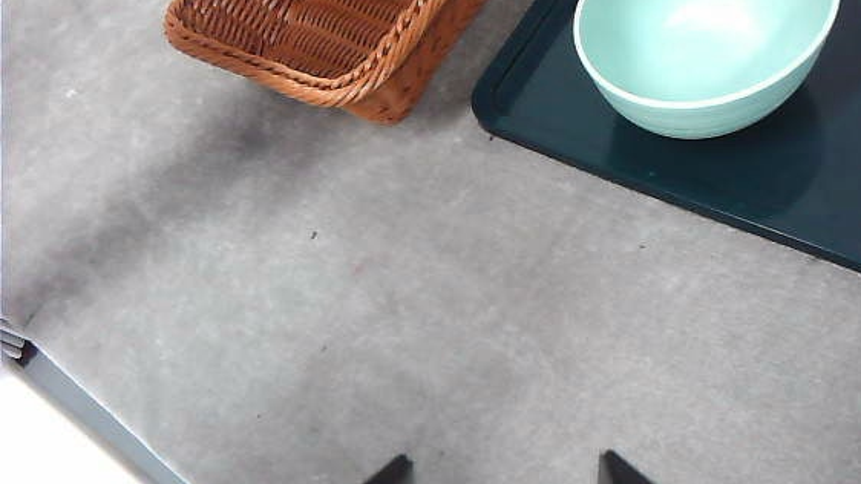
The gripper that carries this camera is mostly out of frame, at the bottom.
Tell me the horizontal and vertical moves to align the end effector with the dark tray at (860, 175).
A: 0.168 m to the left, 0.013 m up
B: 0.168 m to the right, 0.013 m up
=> B
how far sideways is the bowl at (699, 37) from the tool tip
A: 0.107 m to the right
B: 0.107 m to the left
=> A
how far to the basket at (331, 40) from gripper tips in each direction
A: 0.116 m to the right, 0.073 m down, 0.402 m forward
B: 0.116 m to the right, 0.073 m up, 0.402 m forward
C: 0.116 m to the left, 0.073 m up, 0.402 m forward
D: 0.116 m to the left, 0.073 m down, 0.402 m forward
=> C
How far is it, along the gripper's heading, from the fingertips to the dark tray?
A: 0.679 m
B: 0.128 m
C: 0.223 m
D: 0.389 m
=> C
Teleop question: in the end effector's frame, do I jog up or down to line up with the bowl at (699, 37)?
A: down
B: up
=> B
